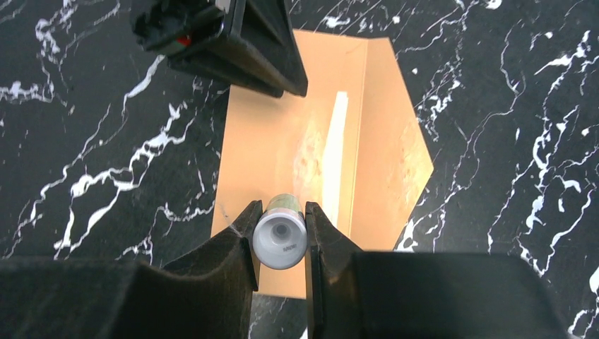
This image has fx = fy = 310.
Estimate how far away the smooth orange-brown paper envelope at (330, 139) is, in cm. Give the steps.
Actual size ~ 15.7 cm
Endpoints: (225, 130), (426, 148)
Size in pixels = sqrt((426 - 225)**2 + (148 - 130)**2) = 202 px
Depth = focal length * actual size / size in pixels = 310 * 15.7 / 202 = 24.1 cm
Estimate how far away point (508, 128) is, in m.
0.260
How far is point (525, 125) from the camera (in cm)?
26.0
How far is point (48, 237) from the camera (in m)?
0.242
